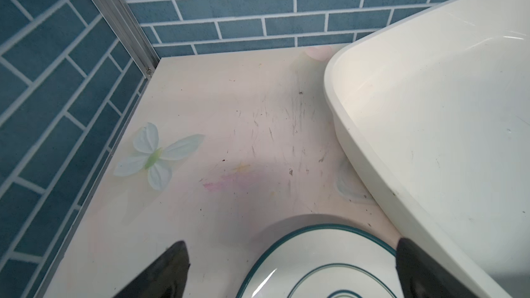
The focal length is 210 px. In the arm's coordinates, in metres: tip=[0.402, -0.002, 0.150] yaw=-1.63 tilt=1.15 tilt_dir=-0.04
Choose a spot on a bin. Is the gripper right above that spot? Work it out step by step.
Bin: pixel (455, 116)
Spot straight below the gripper: (294, 282)
Offset right in the image: about 0.226 m
Offset up in the image: about 0.173 m
Image right, in the arm's axes = (cos(yaw), sin(yaw)) = (cos(-1.63), sin(-1.63)) = (-0.059, -0.998)
Image up, in the arm's axes = (-sin(yaw), cos(yaw)) = (0.998, -0.059)
Move = offset right * image right + offset up * image up = 0.226 * (-0.059, -0.998) + 0.173 * (0.998, -0.059) = (0.159, -0.236) m
New position = tip + move = (0.402, -0.002) + (0.159, -0.236) = (0.561, -0.238) m
Distance to move = sqrt(0.159^2 + (-0.236)^2) = 0.285 m
Lined up (within 0.02 m)? 0.285 >= 0.02, so no
